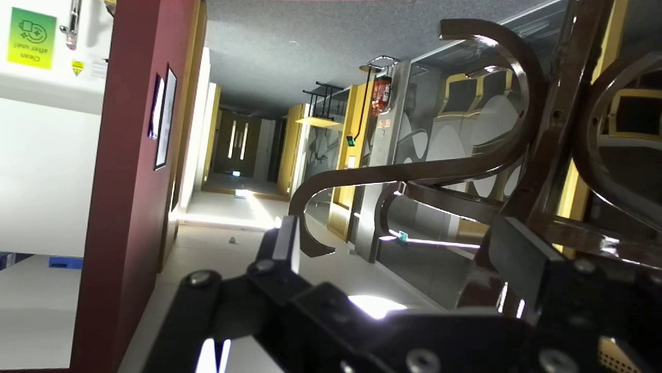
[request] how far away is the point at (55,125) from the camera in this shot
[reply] 6.9 feet
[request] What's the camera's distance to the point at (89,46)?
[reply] 7.8 feet
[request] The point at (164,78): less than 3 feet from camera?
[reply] no
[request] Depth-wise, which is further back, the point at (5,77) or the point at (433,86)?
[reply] the point at (433,86)
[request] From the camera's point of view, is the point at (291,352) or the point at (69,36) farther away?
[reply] the point at (69,36)
